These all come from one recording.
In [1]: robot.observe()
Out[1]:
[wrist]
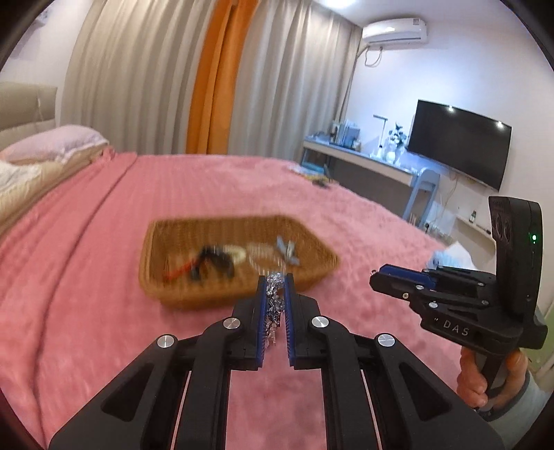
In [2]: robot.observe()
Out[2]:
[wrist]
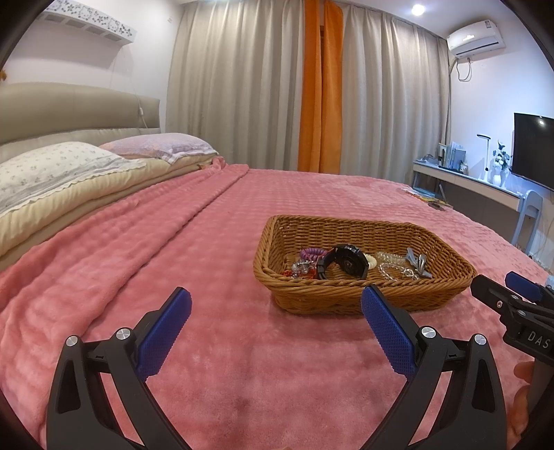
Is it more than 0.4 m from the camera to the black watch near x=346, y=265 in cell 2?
no

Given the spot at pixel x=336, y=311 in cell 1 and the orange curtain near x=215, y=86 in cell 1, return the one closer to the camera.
spot at pixel x=336, y=311 in cell 1

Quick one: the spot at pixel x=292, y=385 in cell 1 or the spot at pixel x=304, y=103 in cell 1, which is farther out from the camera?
spot at pixel x=304, y=103 in cell 1

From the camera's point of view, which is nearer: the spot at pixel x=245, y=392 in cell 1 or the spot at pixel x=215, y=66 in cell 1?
spot at pixel x=245, y=392 in cell 1

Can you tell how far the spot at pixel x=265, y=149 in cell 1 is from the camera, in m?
2.14

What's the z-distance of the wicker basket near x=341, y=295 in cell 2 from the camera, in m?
0.18

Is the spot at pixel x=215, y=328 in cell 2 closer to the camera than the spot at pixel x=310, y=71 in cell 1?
yes

